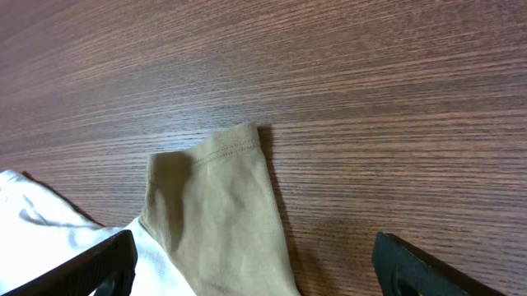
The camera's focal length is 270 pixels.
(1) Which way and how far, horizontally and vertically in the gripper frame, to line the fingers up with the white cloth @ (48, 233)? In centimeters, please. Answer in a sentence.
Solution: Move the gripper 16.1 cm to the left and 7.2 cm down.
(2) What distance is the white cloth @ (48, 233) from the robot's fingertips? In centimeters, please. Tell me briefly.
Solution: 19.5 cm.
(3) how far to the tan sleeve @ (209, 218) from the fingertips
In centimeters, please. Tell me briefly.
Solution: roughly 6.6 cm
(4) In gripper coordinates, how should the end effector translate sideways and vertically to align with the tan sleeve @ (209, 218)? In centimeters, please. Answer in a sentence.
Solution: The gripper should go 3.0 cm to the left and 3.0 cm down.
